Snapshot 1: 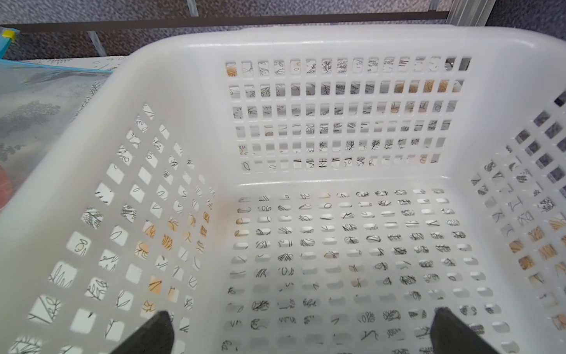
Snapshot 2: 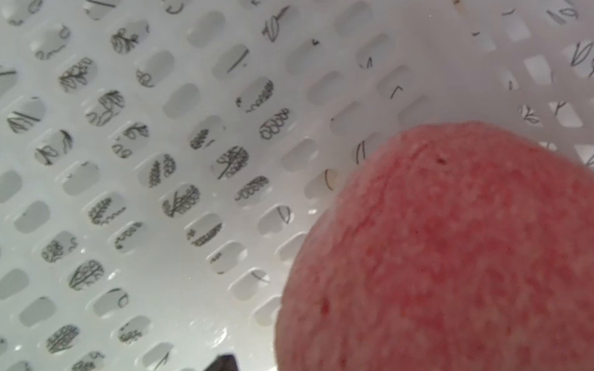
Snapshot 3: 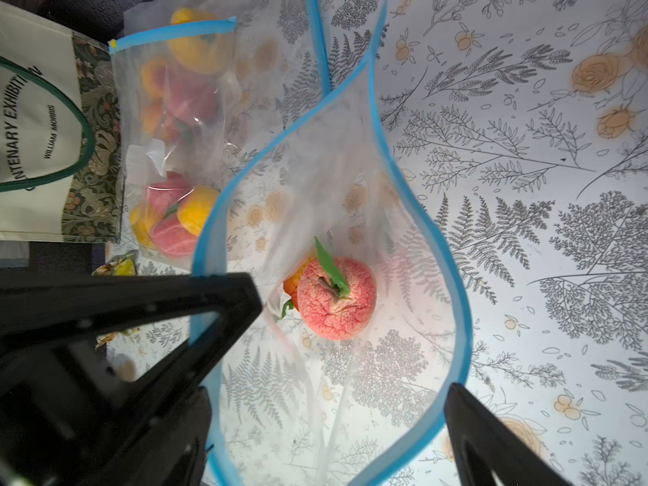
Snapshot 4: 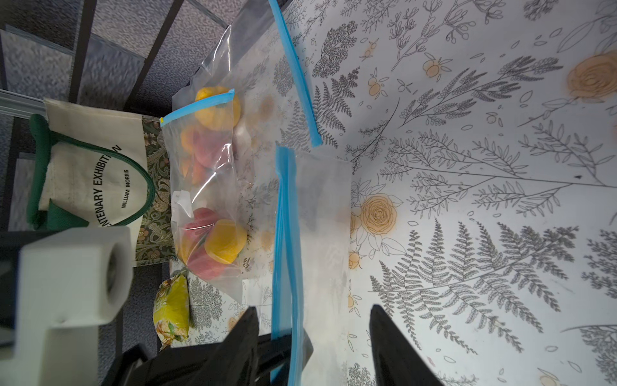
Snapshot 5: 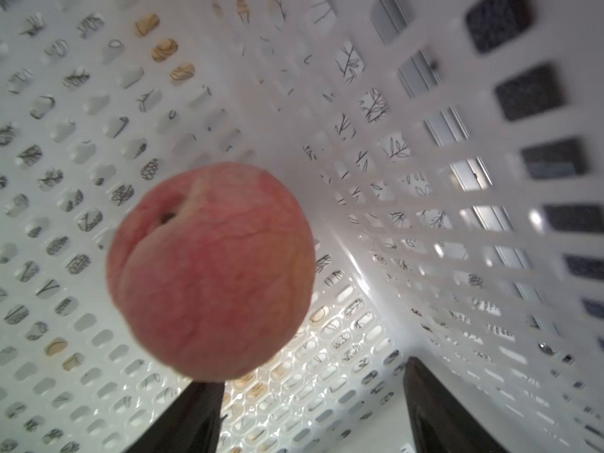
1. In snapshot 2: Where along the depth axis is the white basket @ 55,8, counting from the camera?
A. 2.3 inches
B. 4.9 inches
B.
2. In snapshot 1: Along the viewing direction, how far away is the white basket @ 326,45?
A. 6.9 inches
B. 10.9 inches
A.
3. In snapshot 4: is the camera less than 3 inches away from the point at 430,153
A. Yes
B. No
B.
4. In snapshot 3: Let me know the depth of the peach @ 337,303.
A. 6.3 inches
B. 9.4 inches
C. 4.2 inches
B.
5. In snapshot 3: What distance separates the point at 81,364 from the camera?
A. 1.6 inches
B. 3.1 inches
B.
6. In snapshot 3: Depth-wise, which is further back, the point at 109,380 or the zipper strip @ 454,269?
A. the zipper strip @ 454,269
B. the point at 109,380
A.
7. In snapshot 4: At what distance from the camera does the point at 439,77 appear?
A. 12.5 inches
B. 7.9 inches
B.
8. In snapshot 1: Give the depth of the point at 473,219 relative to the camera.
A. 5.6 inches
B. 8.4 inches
B.
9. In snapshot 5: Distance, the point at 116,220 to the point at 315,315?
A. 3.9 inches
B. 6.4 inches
A.
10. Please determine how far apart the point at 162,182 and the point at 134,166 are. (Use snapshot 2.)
0.3 inches
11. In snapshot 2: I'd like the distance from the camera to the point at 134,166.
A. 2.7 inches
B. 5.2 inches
B.
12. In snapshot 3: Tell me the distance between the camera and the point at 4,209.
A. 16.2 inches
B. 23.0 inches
A.
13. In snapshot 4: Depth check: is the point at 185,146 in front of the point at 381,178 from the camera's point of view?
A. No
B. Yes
A.
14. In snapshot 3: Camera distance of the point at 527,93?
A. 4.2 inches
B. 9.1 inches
B.
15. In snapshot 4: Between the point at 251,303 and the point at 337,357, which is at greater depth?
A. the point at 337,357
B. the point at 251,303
B.
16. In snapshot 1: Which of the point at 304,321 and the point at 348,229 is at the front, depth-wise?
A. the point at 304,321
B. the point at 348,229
A.
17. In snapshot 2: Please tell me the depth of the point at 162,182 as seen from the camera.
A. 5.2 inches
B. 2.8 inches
A.
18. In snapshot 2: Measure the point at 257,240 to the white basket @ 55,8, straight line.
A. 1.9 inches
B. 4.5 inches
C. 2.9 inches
C.
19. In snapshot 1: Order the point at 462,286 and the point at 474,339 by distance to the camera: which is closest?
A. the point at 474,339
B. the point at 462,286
A.
